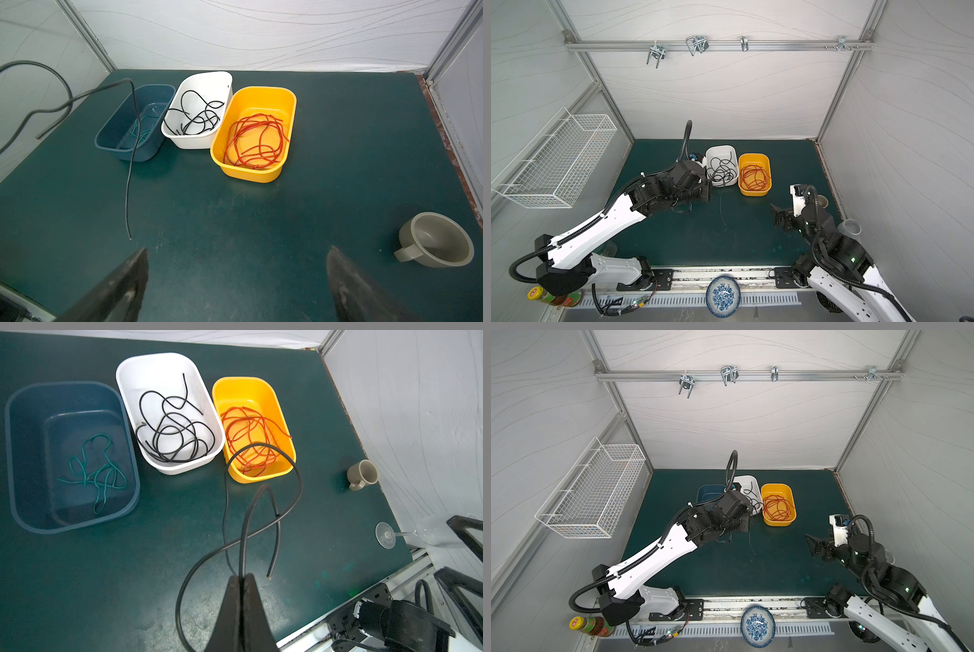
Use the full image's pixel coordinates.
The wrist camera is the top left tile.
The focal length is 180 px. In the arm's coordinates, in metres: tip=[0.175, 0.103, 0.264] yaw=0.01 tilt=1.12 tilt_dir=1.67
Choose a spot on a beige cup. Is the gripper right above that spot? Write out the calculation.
Beige cup: at (439, 242)
Where the gripper would land: (260, 285)
Offset right in the picture ~ 0.273 m
Offset up in the picture ~ 0.045 m
Picture right, in the arm's axes = (cos(yaw), sin(yaw)) = (cos(0.01), sin(0.01)) = (1.000, 0.010)
Picture up, in the arm's axes = (-sin(yaw), cos(yaw)) = (-0.010, 1.000)
Move = offset right * picture right + offset up * picture up = 0.273 * (1.000, 0.010) + 0.045 * (-0.010, 1.000) = (0.273, 0.048) m
Target = tip + move = (0.175, 0.103) + (0.273, 0.048) = (0.448, 0.151) m
Length of the move = sqrt(0.273**2 + 0.048**2) = 0.277 m
Lined up (within 0.02 m)? 0.277 >= 0.02, so no
